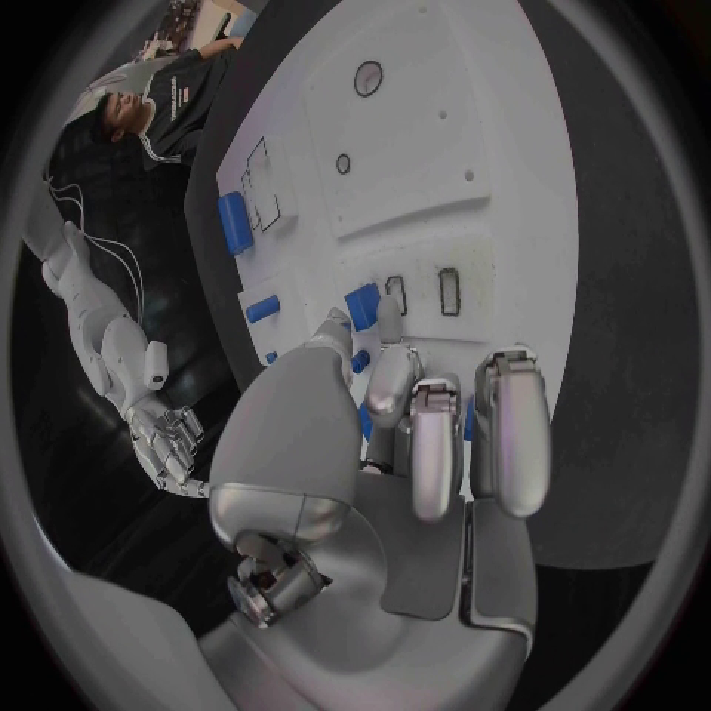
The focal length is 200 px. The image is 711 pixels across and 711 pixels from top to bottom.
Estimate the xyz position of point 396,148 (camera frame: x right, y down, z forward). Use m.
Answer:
(0.022, -0.099, 0.092)

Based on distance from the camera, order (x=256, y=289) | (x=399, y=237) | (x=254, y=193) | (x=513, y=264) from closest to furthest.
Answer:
(x=513, y=264) < (x=399, y=237) < (x=254, y=193) < (x=256, y=289)

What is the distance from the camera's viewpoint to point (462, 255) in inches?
3.73

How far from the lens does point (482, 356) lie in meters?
0.11

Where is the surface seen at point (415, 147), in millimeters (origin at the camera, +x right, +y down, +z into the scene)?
(32, -95, 86)

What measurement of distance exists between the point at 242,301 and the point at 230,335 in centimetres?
14.8

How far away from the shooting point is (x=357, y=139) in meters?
0.10

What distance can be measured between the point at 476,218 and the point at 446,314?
1.91 inches

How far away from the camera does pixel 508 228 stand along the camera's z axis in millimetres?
80

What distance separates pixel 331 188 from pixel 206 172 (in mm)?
353

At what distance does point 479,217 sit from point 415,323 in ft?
0.21

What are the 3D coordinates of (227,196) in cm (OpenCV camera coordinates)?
(-15.0, -15.1, 17.4)

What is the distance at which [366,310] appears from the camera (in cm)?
12.5

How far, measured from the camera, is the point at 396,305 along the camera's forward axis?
122 mm

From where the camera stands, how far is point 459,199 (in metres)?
0.08

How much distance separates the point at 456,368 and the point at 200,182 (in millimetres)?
514

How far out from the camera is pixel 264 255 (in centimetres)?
20.3

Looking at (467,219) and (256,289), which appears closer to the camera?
(467,219)

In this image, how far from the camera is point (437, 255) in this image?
0.10 meters

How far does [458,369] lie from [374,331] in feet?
0.22

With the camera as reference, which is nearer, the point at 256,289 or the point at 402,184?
the point at 402,184

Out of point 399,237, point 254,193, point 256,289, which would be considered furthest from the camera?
point 256,289

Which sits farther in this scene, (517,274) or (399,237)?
(399,237)
